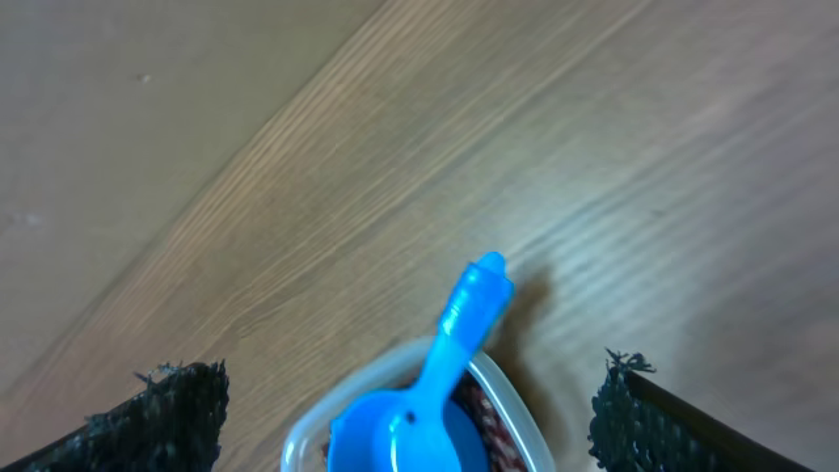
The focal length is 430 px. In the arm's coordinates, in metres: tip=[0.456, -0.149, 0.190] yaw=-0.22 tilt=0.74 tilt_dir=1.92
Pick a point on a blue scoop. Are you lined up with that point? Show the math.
Blue scoop: at (403, 430)
Spot straight below the gripper: (556, 339)
Offset right in the image ≈ -0.072 m
Offset up in the image ≈ -0.047 m
Image right, in the arm's axes = (cos(yaw), sin(yaw)) = (cos(-0.22), sin(-0.22)) = (0.976, -0.218)
Image up, in the arm's axes = (-sin(yaw), cos(yaw)) = (0.218, 0.976)
Move = offset right * image right + offset up * image up = -0.072 * (0.976, -0.218) + (-0.047) * (0.218, 0.976) = (-0.081, -0.030) m
Target = tip + move = (0.456, -0.149) + (-0.081, -0.030) = (0.375, -0.179) m
Length of the move = sqrt((-0.081)^2 + (-0.030)^2) = 0.086 m
Lined up (within 0.02 m)? 0.086 >= 0.02, so no
